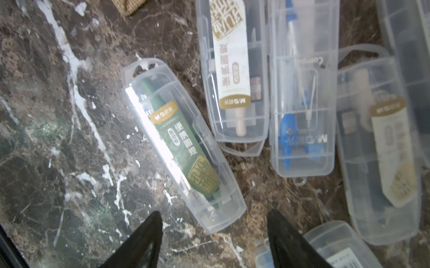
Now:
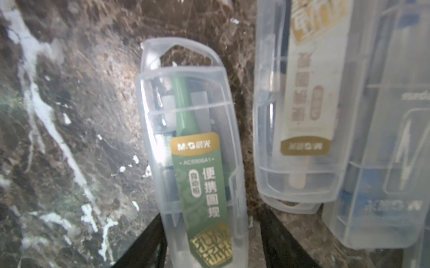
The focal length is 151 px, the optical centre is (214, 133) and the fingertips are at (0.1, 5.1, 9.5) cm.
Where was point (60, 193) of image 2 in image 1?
[89, 157]
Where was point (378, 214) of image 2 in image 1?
[297, 147]
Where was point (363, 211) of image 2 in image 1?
[286, 145]
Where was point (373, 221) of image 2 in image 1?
[296, 154]
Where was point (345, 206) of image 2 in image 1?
[275, 145]
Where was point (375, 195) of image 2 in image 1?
[292, 133]
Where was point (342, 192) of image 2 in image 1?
[271, 134]
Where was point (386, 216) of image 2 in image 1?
[304, 148]
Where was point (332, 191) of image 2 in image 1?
[262, 132]
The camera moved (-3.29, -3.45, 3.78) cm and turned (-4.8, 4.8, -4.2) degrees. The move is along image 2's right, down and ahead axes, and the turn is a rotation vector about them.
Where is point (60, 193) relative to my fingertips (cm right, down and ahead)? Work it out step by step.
In image 1: (89, 157)
Lens distortion: small
Without the rotation = (89, 157) rotated by (4.8, -4.8, 4.2) degrees = (66, 135)
Disparity in y = 135 − 193 = -58 px
Pixels from centre = 135 − 133 = 2 px
Depth = (focal length × move down − pixels from centre × move ahead) / disparity = (151 × (-3.45) − 2 × 3.78) / (-58) = (-520.95 − 7.56) / (-58) = -528.51 / (-58) = 9.1 cm
Right of the camera ≈ -9.3 cm
Down from the camera ≈ 3.4 cm
Offset = (right, down, depth) − fingertips = (-9.3, 3.4, 9.1) − (0.1, 5.1, 9.5) = (-9.4, -1.7, -0.4) cm
If I closed now, would that point be between the fingertips? no
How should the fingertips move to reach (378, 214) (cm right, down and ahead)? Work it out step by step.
In image 1: (297, 147)
Lens distortion: small
Without the rotation = (297, 147) rotated by (4.8, -4.8, 4.2) degrees = (280, 139)
Disparity in x = 280 − 378 = -98 px
Pixels from centre = 280 − 214 = 66 px
Depth = (focal length × move right − pixels from centre × move ahead) / disparity = (151 × (-3.29) − 66 × 3.78) / (-98) = (-496.79 − 249.48) / (-98) = -746.27 / (-98) = 7.6 cm
Right of the camera ≈ 8.3 cm
Down from the camera ≈ 3.9 cm
Offset = (right, down, depth) − fingertips = (8.3, 3.9, 7.6) − (0.1, 5.1, 9.5) = (8.2, -1.2, -1.9) cm
If I closed now, would that point be between the fingertips? no
